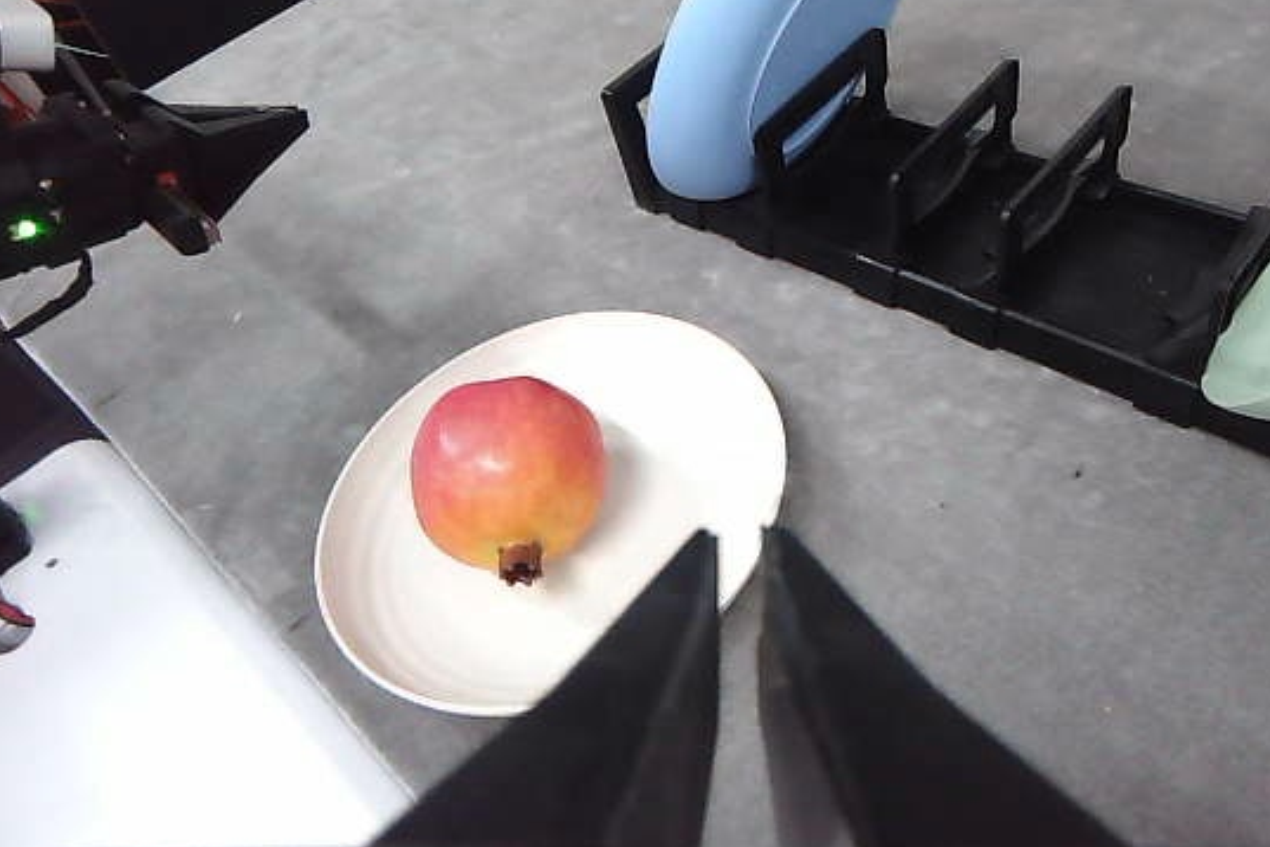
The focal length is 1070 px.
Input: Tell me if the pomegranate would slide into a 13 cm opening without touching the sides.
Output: Yes.
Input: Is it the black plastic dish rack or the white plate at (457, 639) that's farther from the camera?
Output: black plastic dish rack
